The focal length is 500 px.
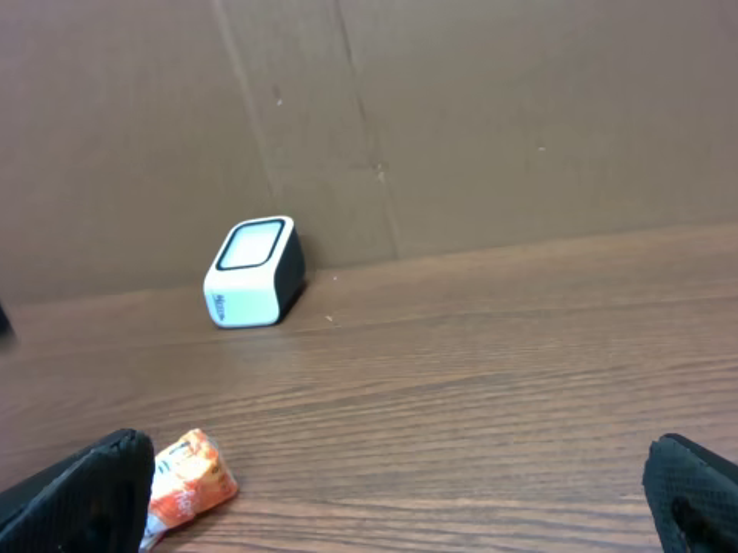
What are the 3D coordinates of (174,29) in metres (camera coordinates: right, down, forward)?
(-0.227, -0.290, 0.602)

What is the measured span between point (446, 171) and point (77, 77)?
487 millimetres

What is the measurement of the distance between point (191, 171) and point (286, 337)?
0.293 meters

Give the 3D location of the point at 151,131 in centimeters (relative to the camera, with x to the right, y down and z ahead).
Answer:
(-28.3, -19.0, 67.5)

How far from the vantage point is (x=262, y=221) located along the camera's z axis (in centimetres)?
63.5

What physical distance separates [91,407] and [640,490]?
488mm

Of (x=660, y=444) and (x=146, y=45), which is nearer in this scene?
(x=660, y=444)

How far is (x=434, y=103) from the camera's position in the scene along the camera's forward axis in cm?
56.6

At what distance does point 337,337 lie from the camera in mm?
514

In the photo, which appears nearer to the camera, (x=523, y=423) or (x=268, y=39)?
(x=523, y=423)

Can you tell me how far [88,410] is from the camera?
19.90 inches

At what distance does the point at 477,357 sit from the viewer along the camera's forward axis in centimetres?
42.5

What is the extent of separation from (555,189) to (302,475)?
0.424 metres

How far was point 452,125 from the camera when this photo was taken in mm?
572

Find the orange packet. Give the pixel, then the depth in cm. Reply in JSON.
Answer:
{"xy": [186, 480], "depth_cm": 32.3}

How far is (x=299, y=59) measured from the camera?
58.1cm

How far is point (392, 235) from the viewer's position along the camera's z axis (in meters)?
0.657

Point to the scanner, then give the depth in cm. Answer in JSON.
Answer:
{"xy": [254, 272], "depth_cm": 56.6}

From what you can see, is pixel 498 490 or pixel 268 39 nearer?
pixel 498 490
